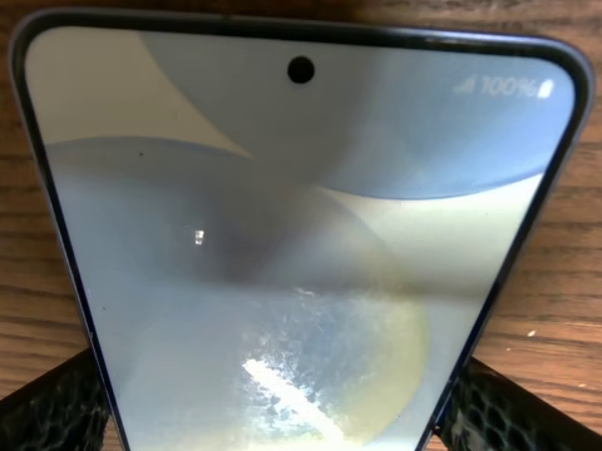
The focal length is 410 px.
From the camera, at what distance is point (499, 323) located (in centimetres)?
8.9

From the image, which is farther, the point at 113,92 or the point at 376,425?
the point at 376,425

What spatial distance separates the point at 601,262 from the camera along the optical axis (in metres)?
0.080

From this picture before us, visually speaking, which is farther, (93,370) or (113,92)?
(93,370)

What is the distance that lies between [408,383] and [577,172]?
0.163ft

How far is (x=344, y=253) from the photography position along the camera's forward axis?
6.6cm

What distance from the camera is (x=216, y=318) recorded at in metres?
0.072

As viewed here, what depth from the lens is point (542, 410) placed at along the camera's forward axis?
0.068m

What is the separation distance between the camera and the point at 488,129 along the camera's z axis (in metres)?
0.057

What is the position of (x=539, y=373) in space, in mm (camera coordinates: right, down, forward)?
(57, 35, 99)

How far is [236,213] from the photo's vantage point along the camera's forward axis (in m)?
0.062

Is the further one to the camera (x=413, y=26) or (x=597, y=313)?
(x=597, y=313)

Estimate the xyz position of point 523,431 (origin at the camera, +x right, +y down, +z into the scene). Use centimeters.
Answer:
(3.7, 3.4, 6.8)

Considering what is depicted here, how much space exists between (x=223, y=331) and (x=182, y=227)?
23 mm

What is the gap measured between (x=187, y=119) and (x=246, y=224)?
1.8cm

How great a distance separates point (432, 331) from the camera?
0.251 ft

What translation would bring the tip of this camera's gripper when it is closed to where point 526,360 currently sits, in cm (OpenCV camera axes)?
(5.7, -0.3, 0.1)

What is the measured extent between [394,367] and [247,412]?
32mm

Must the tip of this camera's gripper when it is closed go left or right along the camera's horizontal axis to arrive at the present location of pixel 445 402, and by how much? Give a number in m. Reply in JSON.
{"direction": "right", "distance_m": 0.037}

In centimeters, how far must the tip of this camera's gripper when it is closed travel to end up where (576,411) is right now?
7.9

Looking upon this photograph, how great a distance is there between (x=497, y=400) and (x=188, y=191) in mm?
66

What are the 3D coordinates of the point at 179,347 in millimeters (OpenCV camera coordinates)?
(-23, 23, 76)

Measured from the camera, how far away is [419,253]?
0.219ft

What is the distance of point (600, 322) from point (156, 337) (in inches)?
3.62
